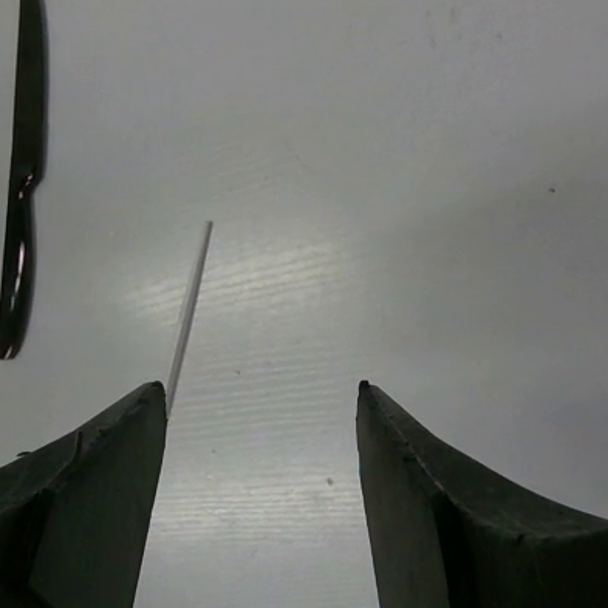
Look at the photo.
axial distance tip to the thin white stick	12 cm
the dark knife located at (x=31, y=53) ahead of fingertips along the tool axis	24 cm
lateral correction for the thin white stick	4 cm to the left
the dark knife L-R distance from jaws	13 cm to the left
